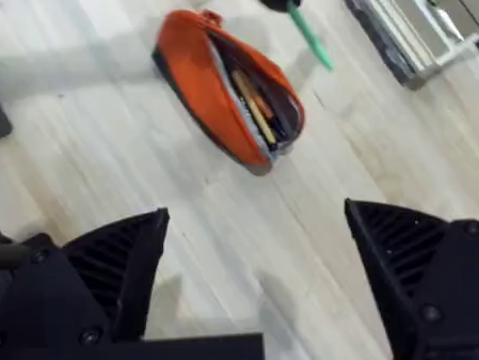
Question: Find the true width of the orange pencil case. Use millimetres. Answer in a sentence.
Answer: A gripper closing on the orange pencil case needs an opening of about 119 millimetres.

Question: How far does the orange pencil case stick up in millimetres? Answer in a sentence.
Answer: As it sits, the orange pencil case is 104 millimetres tall.

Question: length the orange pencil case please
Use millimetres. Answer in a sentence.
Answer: The object referred to as the orange pencil case is roughly 231 millimetres long.

